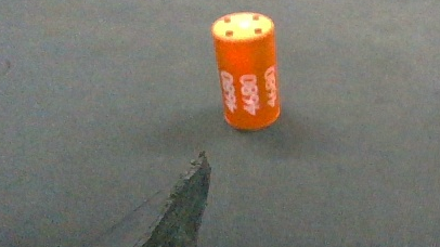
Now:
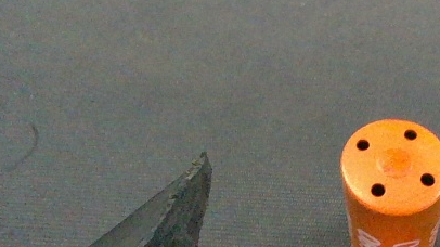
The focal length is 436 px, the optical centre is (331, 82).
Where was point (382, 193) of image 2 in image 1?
[231, 34]
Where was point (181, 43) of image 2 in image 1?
[131, 25]
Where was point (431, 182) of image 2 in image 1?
[260, 31]
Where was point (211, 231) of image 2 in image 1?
[131, 107]
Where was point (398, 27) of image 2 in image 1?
[288, 23]
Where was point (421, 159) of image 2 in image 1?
[255, 23]
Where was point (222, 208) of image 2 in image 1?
[141, 98]
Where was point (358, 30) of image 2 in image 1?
hidden
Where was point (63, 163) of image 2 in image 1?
[30, 77]
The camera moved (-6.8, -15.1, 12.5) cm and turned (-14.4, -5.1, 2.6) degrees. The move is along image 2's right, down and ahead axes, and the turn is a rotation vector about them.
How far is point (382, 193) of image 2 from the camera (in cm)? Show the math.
Same point in image 1: (231, 34)
Lens distortion: small
With the camera's turn undone = (231, 34) rotated by (14.4, 5.1, -2.6) degrees = (262, -77)
Parallax in y = -77 - 193 = -270 px
Pixels from centre = -77 - 82 = -159 px
Depth = (focal length · move down - pixels from centre · move ahead) / parallax = (436 · (-15.1) - (-159) · 12.5) / (-270) = (-6583.6 - (-1987.5)) / (-270) = -4596.1 / (-270) = 17.0 cm
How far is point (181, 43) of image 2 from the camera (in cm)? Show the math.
Same point in image 1: (131, 25)
Lens distortion: small
With the camera's turn undone = (131, 25) rotated by (14.4, 5.1, -2.6) degrees = (160, -80)
Parallax in y = -80 - 43 = -123 px
Pixels from centre = -80 - 82 = -162 px
Depth = (focal length · move down - pixels from centre · move ahead) / parallax = (436 · (-15.1) - (-162) · 12.5) / (-123) = (-6583.6 - (-2025)) / (-123) = -4558.6 / (-123) = 37.1 cm
